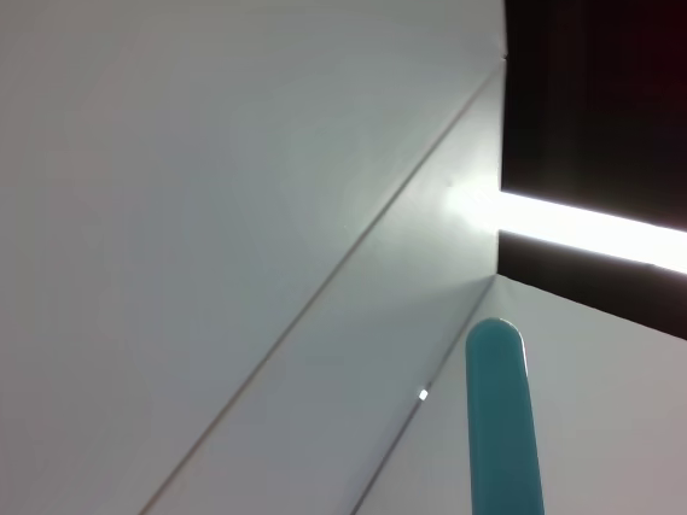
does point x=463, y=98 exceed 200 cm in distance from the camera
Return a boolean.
False
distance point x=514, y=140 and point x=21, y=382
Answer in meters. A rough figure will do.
3.24
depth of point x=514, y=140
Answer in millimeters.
3444
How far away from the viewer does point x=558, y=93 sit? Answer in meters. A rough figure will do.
3.13
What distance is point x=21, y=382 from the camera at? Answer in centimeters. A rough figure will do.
42
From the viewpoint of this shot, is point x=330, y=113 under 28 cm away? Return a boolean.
False
